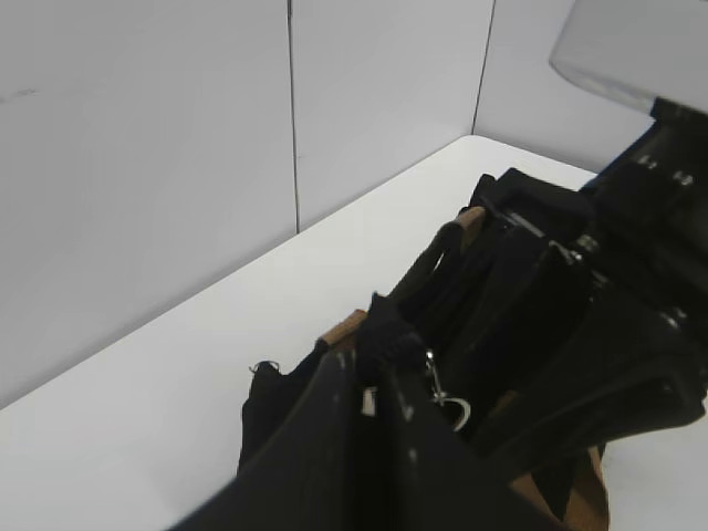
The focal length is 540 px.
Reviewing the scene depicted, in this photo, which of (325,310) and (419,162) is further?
(419,162)

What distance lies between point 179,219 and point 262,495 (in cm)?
45.8

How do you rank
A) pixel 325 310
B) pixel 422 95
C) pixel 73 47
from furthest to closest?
pixel 422 95, pixel 325 310, pixel 73 47

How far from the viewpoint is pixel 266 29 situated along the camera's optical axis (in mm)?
490

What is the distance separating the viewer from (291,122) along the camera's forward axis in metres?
0.562

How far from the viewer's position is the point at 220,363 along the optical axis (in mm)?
462

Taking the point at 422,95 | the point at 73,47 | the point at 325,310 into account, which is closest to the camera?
the point at 73,47

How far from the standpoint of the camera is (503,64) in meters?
0.836

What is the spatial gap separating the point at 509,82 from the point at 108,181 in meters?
0.633

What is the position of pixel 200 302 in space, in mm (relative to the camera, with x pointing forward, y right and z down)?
(522, -150, 50)

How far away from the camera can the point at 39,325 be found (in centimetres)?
43.2

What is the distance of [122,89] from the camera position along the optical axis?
1.326 feet

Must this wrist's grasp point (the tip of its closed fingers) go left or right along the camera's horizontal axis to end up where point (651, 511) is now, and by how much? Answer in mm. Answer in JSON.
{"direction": "right", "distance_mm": 194}

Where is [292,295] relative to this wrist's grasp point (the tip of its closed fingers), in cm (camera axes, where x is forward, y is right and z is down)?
(41.3, -6.6, 1.2)

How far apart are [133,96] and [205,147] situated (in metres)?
0.085

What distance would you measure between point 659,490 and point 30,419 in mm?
454

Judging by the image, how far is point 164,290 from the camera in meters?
0.516

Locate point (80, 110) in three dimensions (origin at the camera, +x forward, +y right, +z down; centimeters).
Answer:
(38.6, -19.5, -9.9)

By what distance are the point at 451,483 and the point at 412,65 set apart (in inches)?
26.72

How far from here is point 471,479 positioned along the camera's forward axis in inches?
2.89

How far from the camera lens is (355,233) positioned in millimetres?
620

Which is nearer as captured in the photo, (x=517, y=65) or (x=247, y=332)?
(x=247, y=332)

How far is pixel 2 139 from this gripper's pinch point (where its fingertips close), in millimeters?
344

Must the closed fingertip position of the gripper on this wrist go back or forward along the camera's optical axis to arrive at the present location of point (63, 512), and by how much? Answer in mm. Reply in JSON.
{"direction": "forward", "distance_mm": 231}

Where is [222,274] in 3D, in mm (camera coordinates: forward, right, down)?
(571, -141, 26)

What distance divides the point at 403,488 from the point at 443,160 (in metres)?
0.724

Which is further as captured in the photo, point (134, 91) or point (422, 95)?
point (422, 95)
